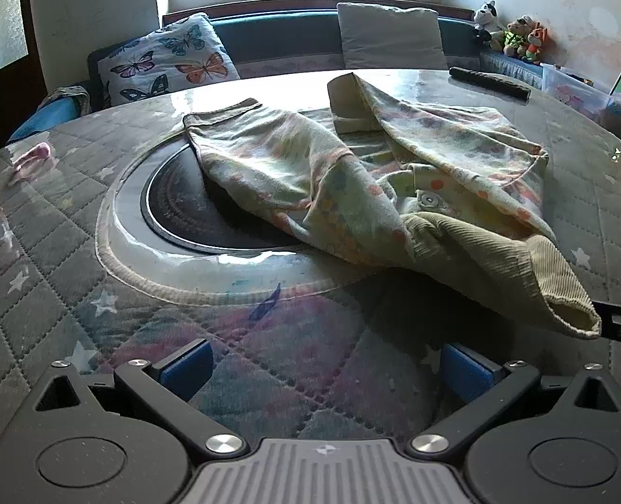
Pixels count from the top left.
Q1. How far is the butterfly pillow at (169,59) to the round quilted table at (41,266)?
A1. roughly 153.5 centimeters

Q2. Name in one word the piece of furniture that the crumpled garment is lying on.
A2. Table

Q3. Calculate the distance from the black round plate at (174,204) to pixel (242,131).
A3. roughly 12.7 centimeters

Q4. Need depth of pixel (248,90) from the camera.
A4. roughly 51.4 centimeters

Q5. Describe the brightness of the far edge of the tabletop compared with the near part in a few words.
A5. Brighter, with glare

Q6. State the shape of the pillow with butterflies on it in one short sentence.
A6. The pillow is roughly square.

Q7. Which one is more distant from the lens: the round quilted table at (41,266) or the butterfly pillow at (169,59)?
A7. the butterfly pillow

